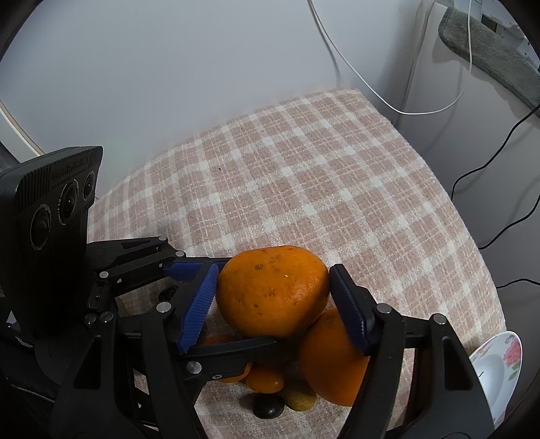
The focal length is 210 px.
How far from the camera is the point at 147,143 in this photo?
230 millimetres

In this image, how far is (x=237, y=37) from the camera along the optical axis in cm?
16.4

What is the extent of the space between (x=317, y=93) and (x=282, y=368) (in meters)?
0.325

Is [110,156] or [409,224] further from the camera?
[110,156]

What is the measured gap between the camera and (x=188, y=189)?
0.689 feet

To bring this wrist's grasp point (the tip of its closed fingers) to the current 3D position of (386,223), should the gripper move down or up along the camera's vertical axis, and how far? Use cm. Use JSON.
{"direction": "up", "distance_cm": 2.8}

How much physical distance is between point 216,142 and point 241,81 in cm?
8.4

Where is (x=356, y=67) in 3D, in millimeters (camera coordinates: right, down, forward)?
(133, -227, 244)

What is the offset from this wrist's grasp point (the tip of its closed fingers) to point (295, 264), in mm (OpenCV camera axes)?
(12, -9, -20)

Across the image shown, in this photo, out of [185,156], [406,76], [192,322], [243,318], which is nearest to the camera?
[192,322]

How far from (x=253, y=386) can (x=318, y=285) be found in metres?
0.093

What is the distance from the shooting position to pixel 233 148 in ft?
0.761

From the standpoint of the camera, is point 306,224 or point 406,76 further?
point 406,76

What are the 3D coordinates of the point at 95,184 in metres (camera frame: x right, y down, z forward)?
(-0.112, -0.018, 0.096)

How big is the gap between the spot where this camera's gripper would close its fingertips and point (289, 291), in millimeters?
31

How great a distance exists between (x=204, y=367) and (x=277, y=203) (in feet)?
0.485

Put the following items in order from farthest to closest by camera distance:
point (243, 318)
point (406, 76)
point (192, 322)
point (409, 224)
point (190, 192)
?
1. point (406, 76)
2. point (190, 192)
3. point (409, 224)
4. point (243, 318)
5. point (192, 322)

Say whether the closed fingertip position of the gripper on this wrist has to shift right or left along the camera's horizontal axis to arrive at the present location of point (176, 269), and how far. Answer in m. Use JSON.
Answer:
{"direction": "left", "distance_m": 0.070}

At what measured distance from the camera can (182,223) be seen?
194mm

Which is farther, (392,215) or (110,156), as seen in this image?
(110,156)

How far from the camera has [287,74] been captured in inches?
9.01

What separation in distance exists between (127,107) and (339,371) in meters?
0.302

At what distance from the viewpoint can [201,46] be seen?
0.159m

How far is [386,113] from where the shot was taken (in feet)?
1.182

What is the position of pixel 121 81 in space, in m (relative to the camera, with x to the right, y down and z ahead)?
(-0.163, -0.143, 0.146)

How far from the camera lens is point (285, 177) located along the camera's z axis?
0.204m
